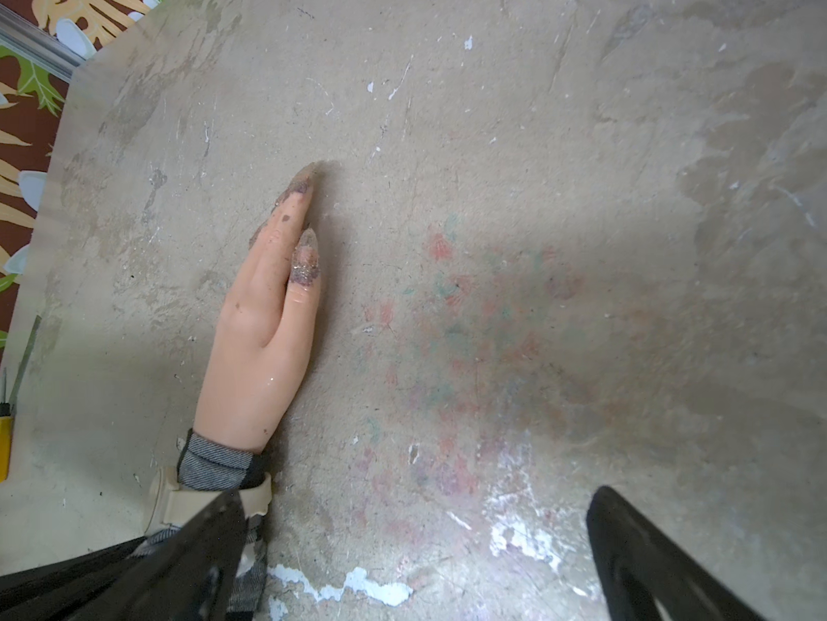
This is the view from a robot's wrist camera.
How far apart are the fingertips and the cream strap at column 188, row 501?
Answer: about 16.7 cm
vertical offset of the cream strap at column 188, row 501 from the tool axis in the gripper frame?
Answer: down: 8.8 cm
